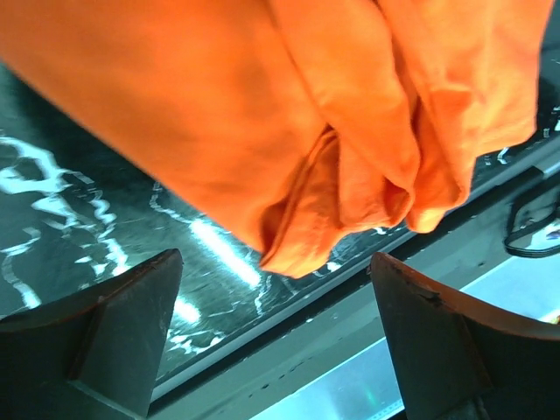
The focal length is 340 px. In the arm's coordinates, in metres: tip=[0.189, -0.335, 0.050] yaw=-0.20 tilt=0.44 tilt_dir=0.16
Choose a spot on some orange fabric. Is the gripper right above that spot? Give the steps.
Orange fabric: pixel (310, 122)
Going straight down, the gripper lands at: (256, 221)
Error right in the picture: about 0.029 m
Error up in the picture: about 0.044 m
Picture right, in the arm's axes = (cos(yaw), sin(yaw)) = (cos(-0.20), sin(-0.20)) = (0.980, -0.199)
Picture up, in the arm's axes = (-sin(yaw), cos(yaw)) = (0.199, 0.980)
Move = error right * picture right + error up * picture up = 0.029 * (0.980, -0.199) + 0.044 * (0.199, 0.980) = (0.037, 0.037) m
New position = tip + move = (0.189, -0.335) + (0.037, 0.037) = (0.226, -0.298) m
Distance to move = sqrt(0.037^2 + 0.037^2) = 0.052 m
Lined up (within 0.02 m)? 0.052 >= 0.02, so no
